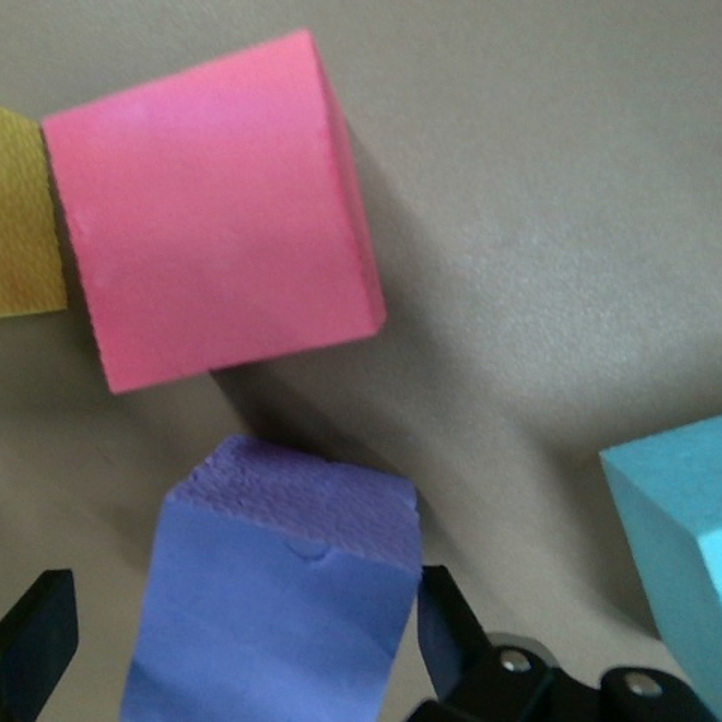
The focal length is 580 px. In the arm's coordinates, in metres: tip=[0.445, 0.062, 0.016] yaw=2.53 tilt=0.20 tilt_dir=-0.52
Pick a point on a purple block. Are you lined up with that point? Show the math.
Purple block: at (276, 603)
Spot straight below the gripper: (248, 575)
Gap right in the image ≈ 0.017 m
Gap up in the image ≈ 0.016 m (as if seen from straight overhead; perspective puts the point's pixel below the landing spot)
Image right, in the arm's axes = (cos(yaw), sin(yaw)) = (cos(2.53), sin(2.53)) = (-0.819, 0.574)
Image up, in the arm's axes = (-sin(yaw), cos(yaw)) = (-0.574, -0.819)
Move = gap right × image right + gap up × image up = 0.017 × (-0.819, 0.574) + 0.016 × (-0.574, -0.819) = (-0.023, -0.003) m
New position = tip + move = (0.445, 0.062) + (-0.023, -0.003) = (0.422, 0.059) m
Length of the move = √((-0.023)² + (-0.003)²) = 0.023 m
Lined up (within 0.02 m)? 0.023 ≥ 0.02, so no
